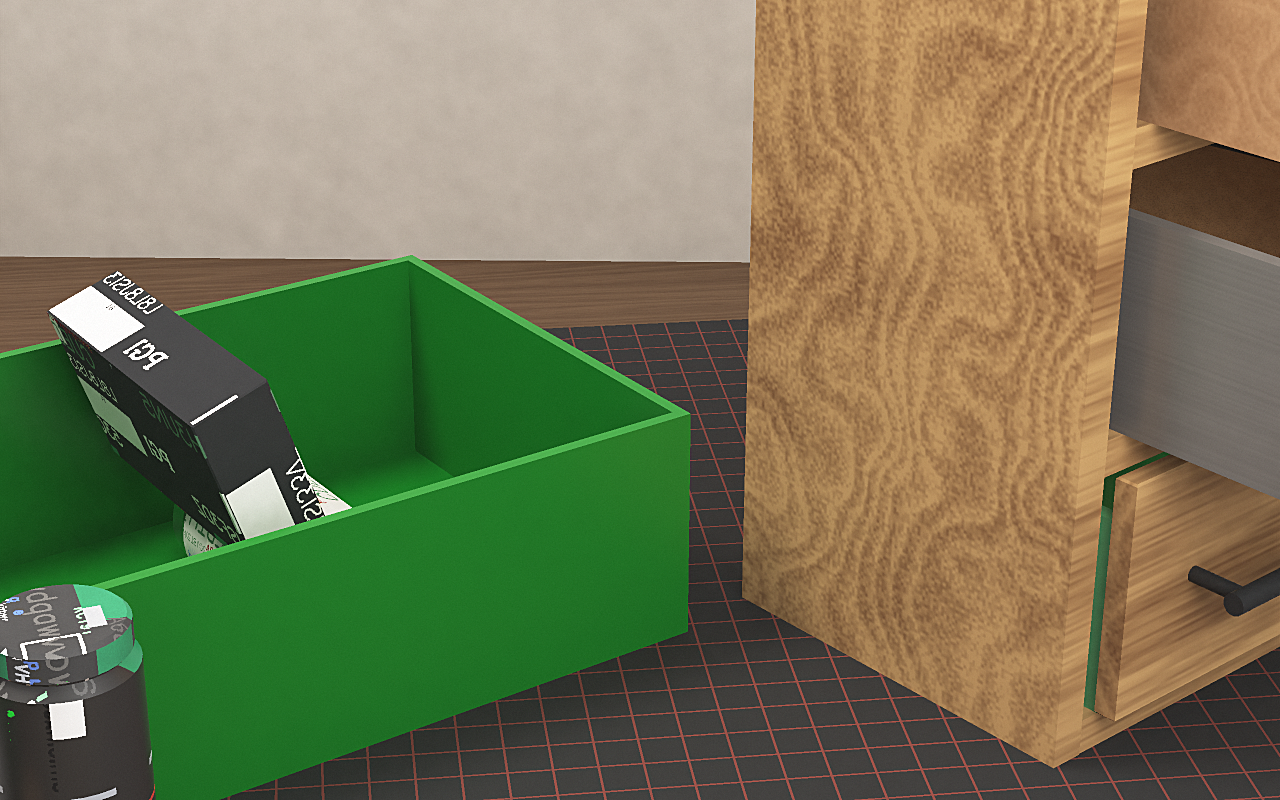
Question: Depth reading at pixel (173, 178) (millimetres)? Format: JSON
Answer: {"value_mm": 3438}

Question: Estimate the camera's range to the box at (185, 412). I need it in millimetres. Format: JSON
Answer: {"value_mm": 1106}

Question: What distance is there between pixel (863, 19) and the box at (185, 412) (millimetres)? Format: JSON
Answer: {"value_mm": 351}

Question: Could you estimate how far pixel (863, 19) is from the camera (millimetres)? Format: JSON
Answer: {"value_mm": 1078}

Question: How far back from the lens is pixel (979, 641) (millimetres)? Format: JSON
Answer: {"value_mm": 1128}

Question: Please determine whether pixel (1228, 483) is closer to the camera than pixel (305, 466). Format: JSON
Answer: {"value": true}

